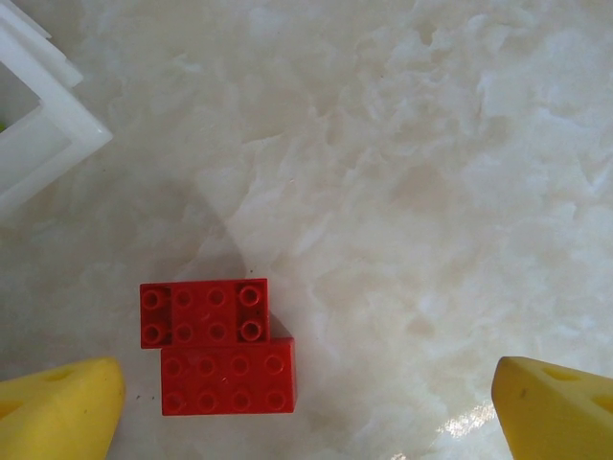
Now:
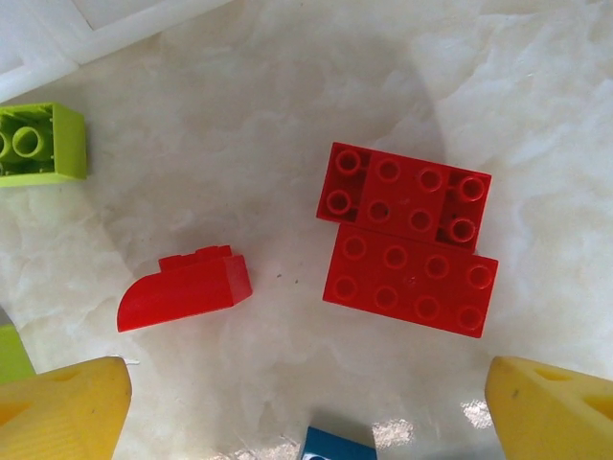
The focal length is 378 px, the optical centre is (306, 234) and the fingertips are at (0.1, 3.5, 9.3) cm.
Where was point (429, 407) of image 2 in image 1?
out of view
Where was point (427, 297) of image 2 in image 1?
[239, 392]
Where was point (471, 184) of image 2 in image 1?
[249, 291]
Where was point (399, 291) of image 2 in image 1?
[216, 393]
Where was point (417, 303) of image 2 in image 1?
[232, 399]
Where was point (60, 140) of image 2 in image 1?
out of view
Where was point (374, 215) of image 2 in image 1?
[181, 337]
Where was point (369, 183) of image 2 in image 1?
[172, 312]
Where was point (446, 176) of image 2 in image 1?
[231, 289]
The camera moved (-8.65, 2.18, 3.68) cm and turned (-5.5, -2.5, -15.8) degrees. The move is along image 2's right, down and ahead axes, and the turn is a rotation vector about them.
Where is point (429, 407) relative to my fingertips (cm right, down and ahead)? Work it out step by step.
Same point in image 1: out of view, so can't triangulate
Depth ≈ 16.5 cm
Right of the camera ≈ 5.4 cm
Down from the camera ≈ 7.7 cm
Offset = (right, down, depth) - fingertips = (5.4, 7.7, 16.5) - (0.1, 3.5, 9.3) = (5.3, 4.2, 7.2) cm
If I closed now, would that point be between the fingertips? no
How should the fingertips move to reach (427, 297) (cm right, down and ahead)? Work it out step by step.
Same point in image 1: (239, 392)
Lens distortion: small
With the camera's turn undone = (239, 392) rotated by (5.5, 2.5, 15.8) degrees = (224, 329)
Disparity in x = 224 - 427 = -203 px
Pixels from centre = 224 - 306 = -82 px
Depth = (focal length · move right - pixels from centre · move ahead) / disparity = (378 · (-8.65) - (-82) · 3.68) / (-203) = (-3269.7 - (-301.76)) / (-203) = -2967.94 / (-203) = 14.6 cm
Right of the camera = (x - centre x) · depth / focal length = (427 - 306) · 14.6 / 378 = 4.7 cm
Down from the camera = (y - centre y) · depth / focal length = (297 - 234) · 14.6 / 378 = 2.4 cm
Offset = (right, down, depth) - fingertips = (4.7, 2.4, 14.6) - (0.1, 3.5, 9.3) = (4.6, -1.1, 5.3) cm
If I closed now, would that point be between the fingertips? no
